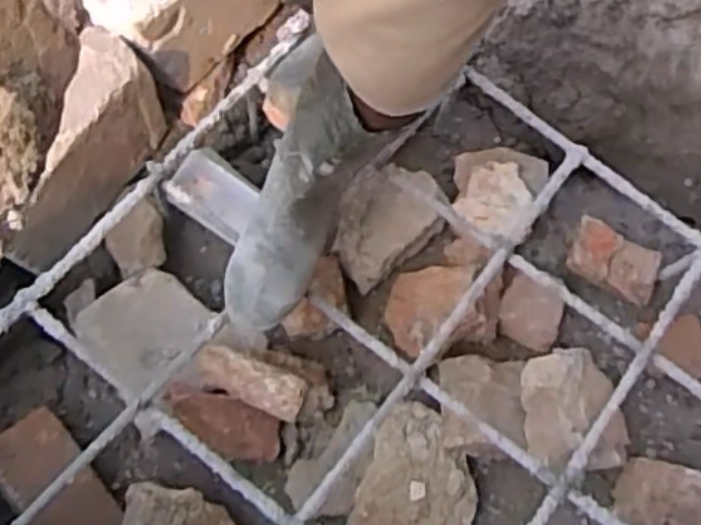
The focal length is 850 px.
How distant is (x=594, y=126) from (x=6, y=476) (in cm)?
96.9

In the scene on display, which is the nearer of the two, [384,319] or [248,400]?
[248,400]

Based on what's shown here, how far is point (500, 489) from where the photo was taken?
1.231 m

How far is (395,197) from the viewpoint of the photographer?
1.289 metres

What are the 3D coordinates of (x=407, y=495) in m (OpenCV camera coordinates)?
(0.075, 0.306, 1.143)

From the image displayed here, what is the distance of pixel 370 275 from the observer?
1.256 m

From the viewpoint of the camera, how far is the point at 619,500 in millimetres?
1226

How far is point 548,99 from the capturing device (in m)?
1.304

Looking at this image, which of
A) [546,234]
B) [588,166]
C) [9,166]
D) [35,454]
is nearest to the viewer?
[9,166]

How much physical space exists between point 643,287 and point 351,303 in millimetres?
449

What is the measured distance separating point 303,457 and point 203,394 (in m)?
0.171

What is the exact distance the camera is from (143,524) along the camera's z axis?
1103 millimetres

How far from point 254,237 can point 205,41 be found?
40.3cm

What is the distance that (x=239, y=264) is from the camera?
1.076m

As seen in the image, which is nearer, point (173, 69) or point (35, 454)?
point (35, 454)

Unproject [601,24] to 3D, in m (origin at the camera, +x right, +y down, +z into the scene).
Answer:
(0.367, -0.348, 1.235)

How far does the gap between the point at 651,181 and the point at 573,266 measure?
7.54 inches

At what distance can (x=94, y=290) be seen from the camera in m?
1.264

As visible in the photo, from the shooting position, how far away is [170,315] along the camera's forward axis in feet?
3.962

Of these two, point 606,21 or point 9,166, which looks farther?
point 606,21

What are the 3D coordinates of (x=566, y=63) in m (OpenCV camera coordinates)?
(0.325, -0.301, 1.278)

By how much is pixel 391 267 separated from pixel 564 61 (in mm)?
406

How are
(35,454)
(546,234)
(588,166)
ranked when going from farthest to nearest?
(546,234) > (588,166) > (35,454)
